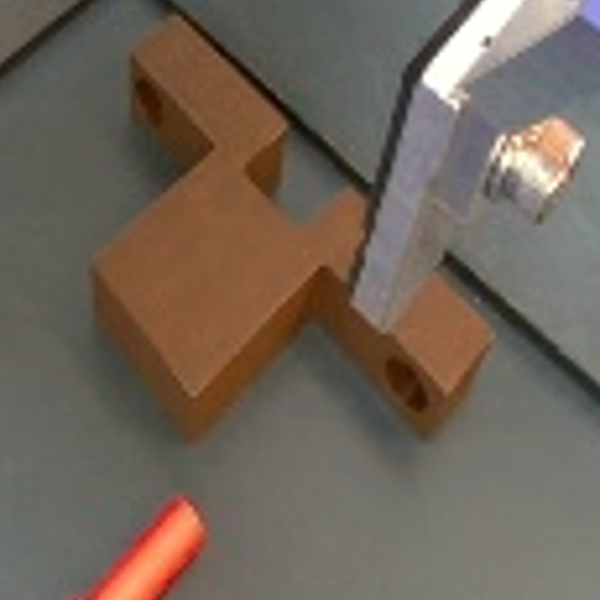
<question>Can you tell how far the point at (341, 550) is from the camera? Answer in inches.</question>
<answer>12.2</answer>
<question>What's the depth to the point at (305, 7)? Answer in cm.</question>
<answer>39.2</answer>
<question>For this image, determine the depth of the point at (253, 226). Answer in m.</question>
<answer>0.330</answer>
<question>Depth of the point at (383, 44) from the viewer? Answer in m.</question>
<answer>0.379</answer>
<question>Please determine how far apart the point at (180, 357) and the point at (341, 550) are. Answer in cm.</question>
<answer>7.9</answer>
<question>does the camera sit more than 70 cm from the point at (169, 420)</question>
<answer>No.</answer>
